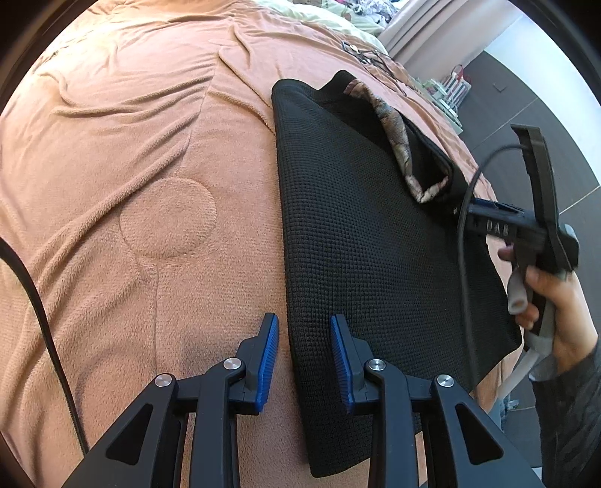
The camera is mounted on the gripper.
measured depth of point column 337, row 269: 0.131 m.
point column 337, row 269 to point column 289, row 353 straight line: 0.054 m.
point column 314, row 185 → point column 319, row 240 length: 0.040 m.
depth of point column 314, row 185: 0.145 m.
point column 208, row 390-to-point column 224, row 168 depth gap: 0.079 m.
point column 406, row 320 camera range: 0.143 m.
